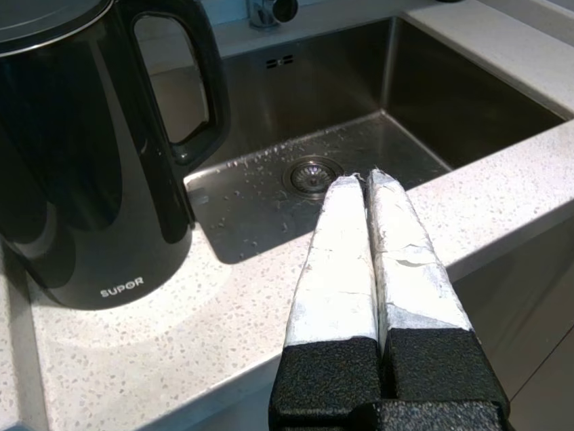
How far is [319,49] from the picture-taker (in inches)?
29.45

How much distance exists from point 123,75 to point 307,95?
1.833 feet

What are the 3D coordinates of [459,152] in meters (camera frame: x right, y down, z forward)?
(0.313, -0.115, 0.775)

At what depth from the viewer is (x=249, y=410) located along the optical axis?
382 mm

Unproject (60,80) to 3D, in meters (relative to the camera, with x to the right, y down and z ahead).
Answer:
(-0.124, -0.075, 0.253)

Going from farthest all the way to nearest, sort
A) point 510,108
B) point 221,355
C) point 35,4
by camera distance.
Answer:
point 510,108, point 221,355, point 35,4

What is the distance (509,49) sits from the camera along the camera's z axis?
674 millimetres

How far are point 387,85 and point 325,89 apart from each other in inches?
5.58

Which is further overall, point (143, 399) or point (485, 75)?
point (485, 75)

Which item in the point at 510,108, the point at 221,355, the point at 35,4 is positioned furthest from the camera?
the point at 510,108

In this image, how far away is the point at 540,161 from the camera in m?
0.494

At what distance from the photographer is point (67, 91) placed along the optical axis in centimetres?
25.8

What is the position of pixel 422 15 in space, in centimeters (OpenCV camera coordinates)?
(23.7, -34.9, 74.6)

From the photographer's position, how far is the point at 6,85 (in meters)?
0.241

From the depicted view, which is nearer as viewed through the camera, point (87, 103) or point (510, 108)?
point (87, 103)

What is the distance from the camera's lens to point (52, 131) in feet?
0.878

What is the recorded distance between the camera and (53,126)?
0.266 metres

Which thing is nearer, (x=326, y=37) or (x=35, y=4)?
(x=35, y=4)

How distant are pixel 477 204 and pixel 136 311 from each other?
13.75 inches

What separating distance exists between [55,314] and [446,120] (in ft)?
2.189

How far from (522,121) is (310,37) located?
362 mm

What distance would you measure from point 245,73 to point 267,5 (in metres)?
0.116

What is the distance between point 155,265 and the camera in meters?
0.382
